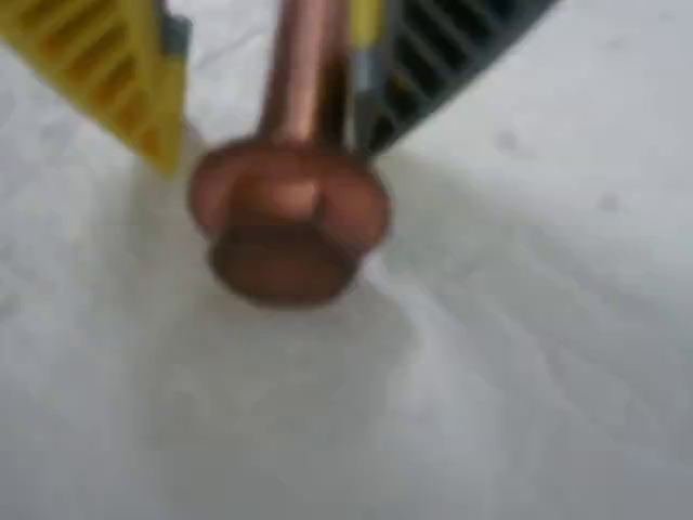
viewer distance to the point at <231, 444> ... 144 millimeters
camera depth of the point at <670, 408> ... 145 millimeters
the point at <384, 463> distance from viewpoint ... 148 millimeters
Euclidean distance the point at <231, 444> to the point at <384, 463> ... 46 millimeters
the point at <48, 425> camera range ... 140 millimeters
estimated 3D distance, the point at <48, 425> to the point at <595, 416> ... 158 millimeters
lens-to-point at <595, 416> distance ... 145 millimeters
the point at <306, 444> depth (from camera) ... 144 millimeters
